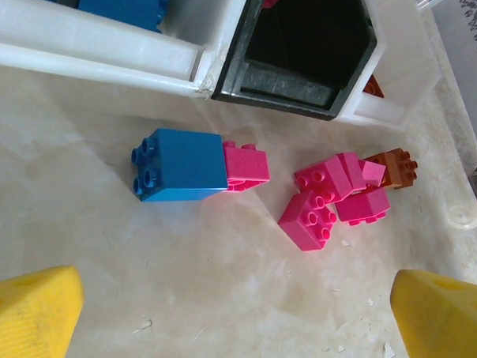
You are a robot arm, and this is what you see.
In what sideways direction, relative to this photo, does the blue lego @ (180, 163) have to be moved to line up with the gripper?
Right
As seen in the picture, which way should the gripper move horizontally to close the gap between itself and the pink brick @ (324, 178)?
Right
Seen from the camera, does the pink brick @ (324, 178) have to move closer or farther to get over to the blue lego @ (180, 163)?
Closer
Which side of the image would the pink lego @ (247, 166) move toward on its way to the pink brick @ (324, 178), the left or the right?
Right
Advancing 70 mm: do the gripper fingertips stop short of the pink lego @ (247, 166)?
Yep
